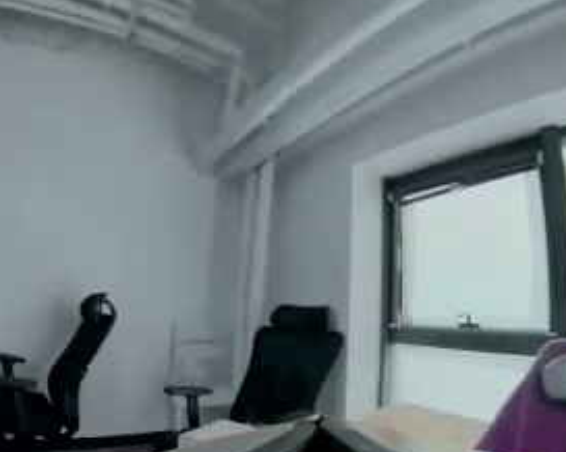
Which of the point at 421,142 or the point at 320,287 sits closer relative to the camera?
the point at 421,142

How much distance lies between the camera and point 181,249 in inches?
82.84

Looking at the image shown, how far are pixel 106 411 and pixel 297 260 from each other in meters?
1.512

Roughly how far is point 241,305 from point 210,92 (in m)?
1.714

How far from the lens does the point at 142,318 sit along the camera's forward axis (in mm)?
1857

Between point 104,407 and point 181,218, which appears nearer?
point 104,407

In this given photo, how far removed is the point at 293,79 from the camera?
133.8cm

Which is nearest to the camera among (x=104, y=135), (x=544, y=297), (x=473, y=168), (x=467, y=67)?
(x=544, y=297)

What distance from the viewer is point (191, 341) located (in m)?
1.992

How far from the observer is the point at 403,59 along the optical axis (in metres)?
1.128

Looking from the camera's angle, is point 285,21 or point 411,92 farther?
point 285,21

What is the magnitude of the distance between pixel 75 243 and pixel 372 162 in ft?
5.799

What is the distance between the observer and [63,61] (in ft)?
6.093

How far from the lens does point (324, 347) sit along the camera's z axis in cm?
141.3

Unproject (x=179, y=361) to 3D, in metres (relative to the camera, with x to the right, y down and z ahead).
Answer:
(-0.693, 0.876, 1.898)

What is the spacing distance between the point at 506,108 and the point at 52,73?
8.460 ft

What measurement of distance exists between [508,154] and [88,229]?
2297mm

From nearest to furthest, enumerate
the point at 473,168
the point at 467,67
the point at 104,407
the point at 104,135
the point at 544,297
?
the point at 544,297 < the point at 467,67 < the point at 473,168 < the point at 104,407 < the point at 104,135

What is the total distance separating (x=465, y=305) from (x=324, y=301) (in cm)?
71.6

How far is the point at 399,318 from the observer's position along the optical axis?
154.0cm

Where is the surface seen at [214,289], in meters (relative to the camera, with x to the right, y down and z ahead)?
(-0.488, 0.442, 2.173)

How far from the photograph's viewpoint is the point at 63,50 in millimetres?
1864

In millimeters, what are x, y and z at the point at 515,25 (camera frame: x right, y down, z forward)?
(820, -762, 890)
